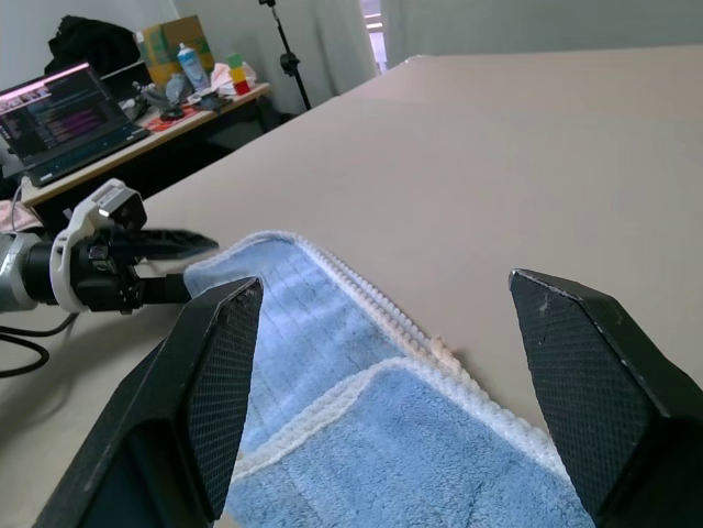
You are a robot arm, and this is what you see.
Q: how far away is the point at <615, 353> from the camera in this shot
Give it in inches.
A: roughly 2.6 in
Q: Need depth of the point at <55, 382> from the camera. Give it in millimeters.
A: roughly 330 mm
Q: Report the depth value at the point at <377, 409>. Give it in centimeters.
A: roughly 20.5 cm
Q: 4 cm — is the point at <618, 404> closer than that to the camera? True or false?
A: false
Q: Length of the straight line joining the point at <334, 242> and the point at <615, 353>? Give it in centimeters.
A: roughly 30.8 cm
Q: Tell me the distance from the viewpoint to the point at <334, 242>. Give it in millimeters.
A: roughly 367 mm
